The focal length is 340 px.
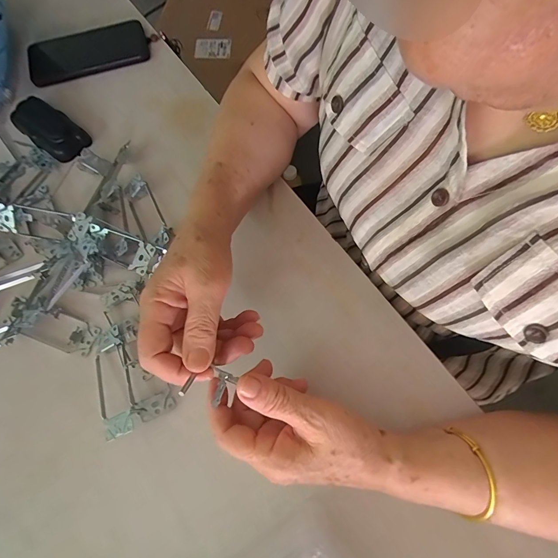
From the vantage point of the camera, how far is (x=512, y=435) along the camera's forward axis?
0.280m

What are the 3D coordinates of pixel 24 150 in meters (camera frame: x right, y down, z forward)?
(-0.334, -0.169, 0.442)

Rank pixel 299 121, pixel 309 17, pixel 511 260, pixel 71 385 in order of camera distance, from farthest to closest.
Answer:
pixel 299 121, pixel 71 385, pixel 309 17, pixel 511 260

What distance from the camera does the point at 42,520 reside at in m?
0.306

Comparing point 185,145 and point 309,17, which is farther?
point 185,145

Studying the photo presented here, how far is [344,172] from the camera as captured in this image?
28.9 centimetres

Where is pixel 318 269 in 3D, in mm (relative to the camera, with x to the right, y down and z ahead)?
(45, -11, 380)

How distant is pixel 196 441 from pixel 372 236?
0.256 metres

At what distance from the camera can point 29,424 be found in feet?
1.108

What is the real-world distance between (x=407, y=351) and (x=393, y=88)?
24.6 cm

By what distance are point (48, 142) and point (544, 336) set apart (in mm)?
541

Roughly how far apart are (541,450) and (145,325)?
32.3 centimetres

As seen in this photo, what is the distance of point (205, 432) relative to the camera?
1.076 ft

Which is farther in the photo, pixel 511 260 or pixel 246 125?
pixel 246 125

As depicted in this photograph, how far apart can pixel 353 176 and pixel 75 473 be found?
0.374 metres

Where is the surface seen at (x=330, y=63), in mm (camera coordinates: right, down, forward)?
(43, -180, 282)

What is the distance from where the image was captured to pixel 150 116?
45.5 cm

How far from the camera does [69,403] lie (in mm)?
343

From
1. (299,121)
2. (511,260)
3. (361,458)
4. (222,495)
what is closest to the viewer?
(511,260)

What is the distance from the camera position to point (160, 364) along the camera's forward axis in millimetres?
246

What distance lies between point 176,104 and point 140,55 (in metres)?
0.098

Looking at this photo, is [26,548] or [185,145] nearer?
[26,548]

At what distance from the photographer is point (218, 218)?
0.968ft
